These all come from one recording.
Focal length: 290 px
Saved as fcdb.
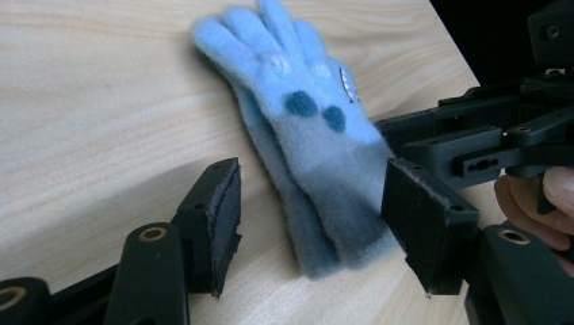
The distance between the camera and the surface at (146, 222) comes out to 94 mm.
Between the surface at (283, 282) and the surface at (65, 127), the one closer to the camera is the surface at (65, 127).
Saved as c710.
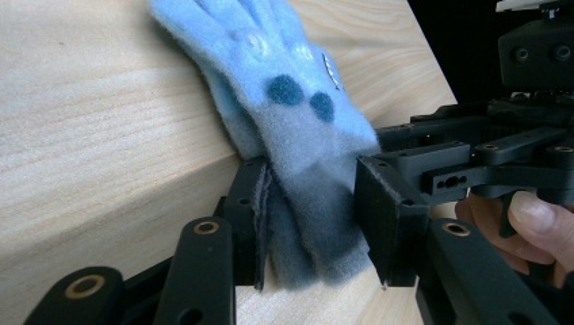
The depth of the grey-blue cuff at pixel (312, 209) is 103 mm.
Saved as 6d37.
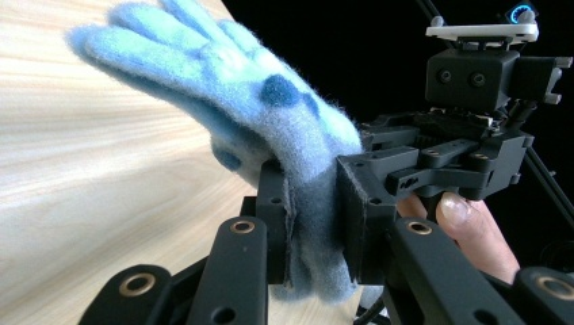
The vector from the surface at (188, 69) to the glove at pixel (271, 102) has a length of 24 mm.
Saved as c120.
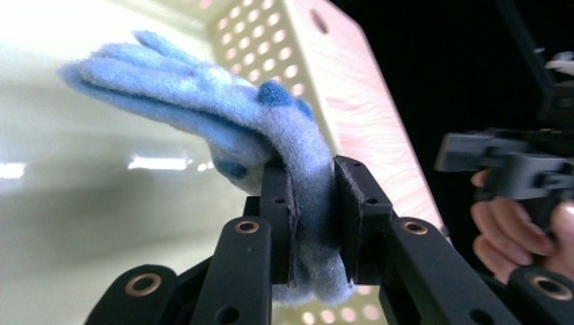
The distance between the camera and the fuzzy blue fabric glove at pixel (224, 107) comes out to 84 mm.
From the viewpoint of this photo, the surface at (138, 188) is 170 mm away.
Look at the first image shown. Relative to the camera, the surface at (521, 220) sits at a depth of 174 mm.
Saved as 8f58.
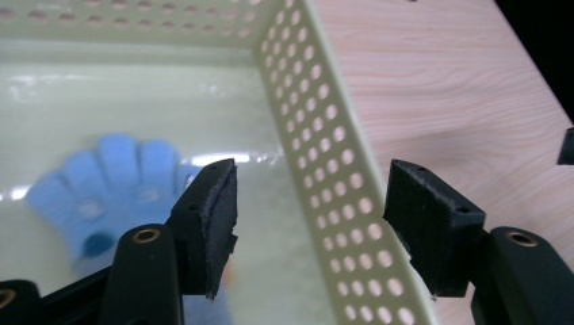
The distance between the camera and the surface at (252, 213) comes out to 213 mm.
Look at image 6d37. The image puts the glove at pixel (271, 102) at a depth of 82 mm.
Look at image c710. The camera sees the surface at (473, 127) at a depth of 159 mm.
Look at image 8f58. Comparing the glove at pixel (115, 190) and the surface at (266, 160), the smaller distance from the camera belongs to the glove at pixel (115, 190).
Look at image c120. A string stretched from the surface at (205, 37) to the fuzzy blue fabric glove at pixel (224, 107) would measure 201 mm.
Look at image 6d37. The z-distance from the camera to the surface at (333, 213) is 91 mm.
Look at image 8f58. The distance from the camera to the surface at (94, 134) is 190 mm.
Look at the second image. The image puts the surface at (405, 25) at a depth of 323 mm.
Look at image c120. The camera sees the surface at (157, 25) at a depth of 218 mm.
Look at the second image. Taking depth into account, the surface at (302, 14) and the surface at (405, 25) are 197 mm apart.
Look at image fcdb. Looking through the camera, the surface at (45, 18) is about 98 mm away.
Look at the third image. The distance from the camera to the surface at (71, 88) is 227 mm.
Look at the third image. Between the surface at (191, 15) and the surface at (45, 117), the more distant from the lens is the surface at (45, 117).
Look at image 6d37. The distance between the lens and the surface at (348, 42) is 1089 mm.
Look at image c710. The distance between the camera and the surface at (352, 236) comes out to 94 mm.
